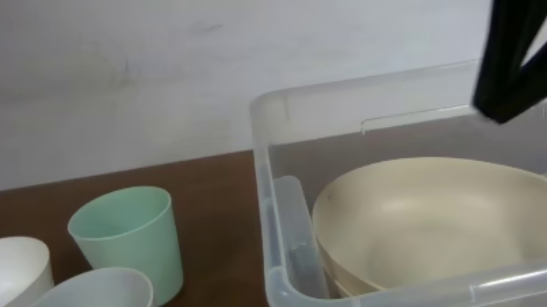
**Determine whether the bowl at (452, 227) is located at a distance greater than 0.5 metres from the camera. True or false?**
False.

**how far away is point (236, 84) from the camera in this shot**
Estimated at 0.597 metres.

**Could you estimate how far point (53, 202) is from the camera?**
I'd estimate 0.576 metres.

**Along the viewing direction, how far away is point (253, 221)?**
Depth: 0.459 metres.

**From the bowl at (452, 227), how far is point (99, 30)?**
approx 0.465 metres

**Estimate, in the real 3D scene, the distance from point (53, 202) to point (236, 84).**
Best guess: 0.274 metres.

**Say the depth of point (80, 222).**
It's roughly 0.352 metres from the lens.

